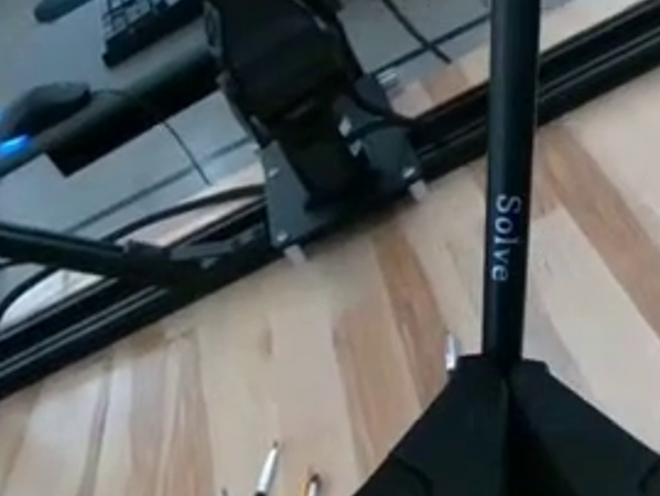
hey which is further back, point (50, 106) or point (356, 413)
point (50, 106)
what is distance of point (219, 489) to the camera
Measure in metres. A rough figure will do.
0.47
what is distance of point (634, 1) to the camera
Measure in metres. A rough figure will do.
0.66
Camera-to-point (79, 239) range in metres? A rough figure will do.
0.62
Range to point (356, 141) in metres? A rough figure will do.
0.63
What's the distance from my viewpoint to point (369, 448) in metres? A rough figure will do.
0.44
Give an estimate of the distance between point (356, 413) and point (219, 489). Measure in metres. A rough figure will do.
0.09
